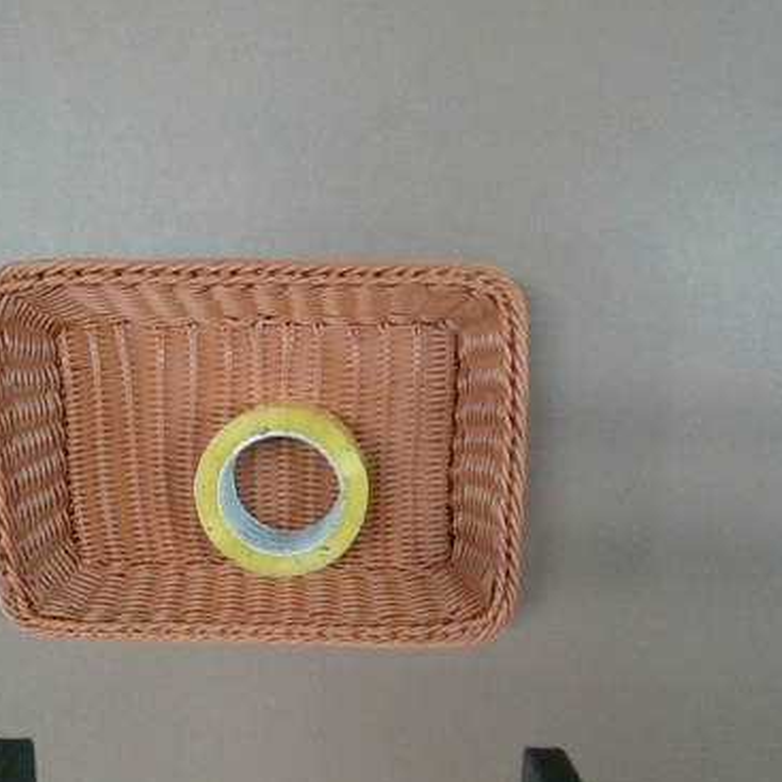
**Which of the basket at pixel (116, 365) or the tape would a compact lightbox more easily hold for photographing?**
the tape

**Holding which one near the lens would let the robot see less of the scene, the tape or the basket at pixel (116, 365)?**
the basket

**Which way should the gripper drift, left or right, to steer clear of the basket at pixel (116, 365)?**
right

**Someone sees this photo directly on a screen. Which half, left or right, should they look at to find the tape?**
left

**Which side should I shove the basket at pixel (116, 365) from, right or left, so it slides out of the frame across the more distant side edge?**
left

